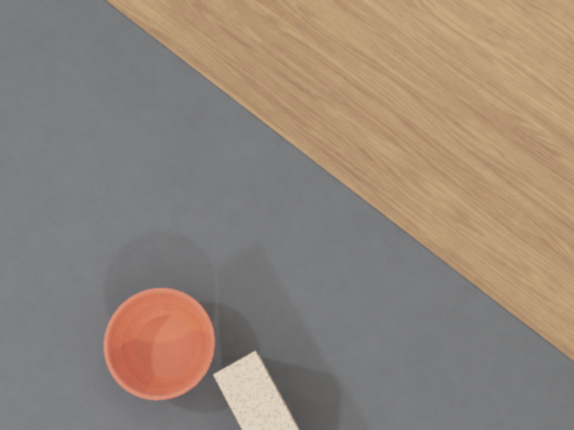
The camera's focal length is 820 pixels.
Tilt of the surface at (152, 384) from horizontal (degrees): 54
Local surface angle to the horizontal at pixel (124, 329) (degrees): 60
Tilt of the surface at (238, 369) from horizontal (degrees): 0
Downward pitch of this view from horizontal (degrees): 76
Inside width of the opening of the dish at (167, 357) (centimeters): 8.3
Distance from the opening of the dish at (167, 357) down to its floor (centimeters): 3.2
